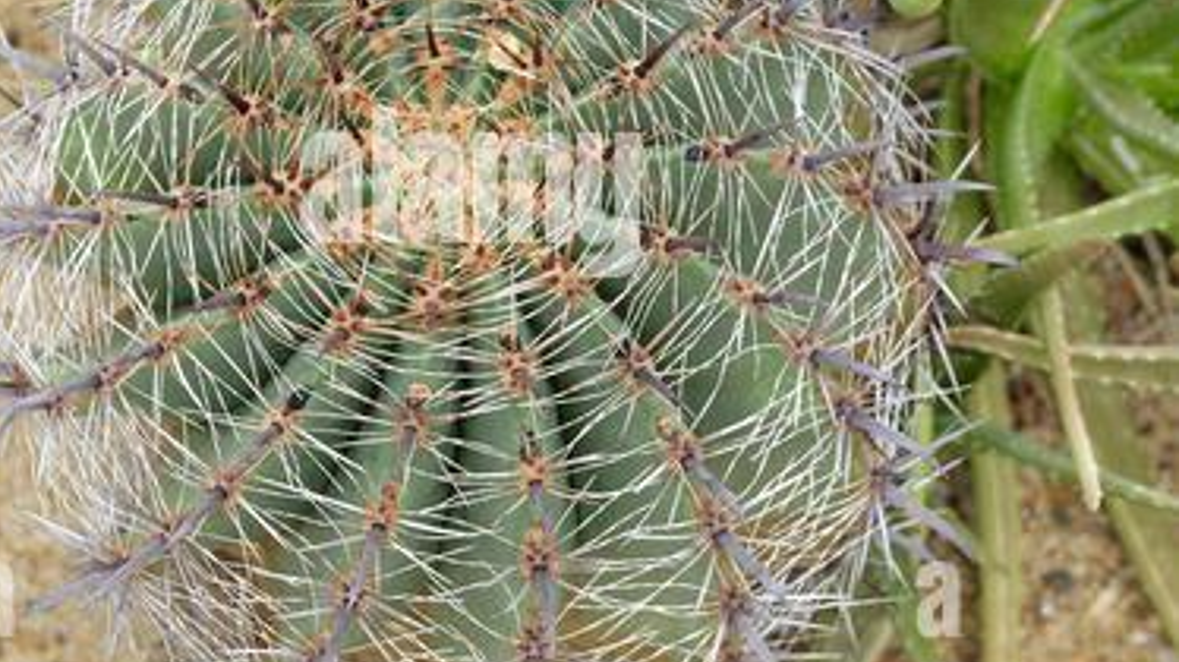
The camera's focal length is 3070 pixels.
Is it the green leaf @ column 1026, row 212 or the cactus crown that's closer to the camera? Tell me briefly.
Pretty sure it's the cactus crown.

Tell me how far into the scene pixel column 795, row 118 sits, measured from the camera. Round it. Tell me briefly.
The depth is 87 cm.

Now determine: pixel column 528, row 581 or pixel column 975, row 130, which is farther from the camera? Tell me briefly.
Pixel column 975, row 130 is the more distant one.

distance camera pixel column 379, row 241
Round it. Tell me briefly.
84 cm, roughly.

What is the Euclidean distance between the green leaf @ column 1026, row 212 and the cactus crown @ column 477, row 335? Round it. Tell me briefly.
I'd say 27 cm.

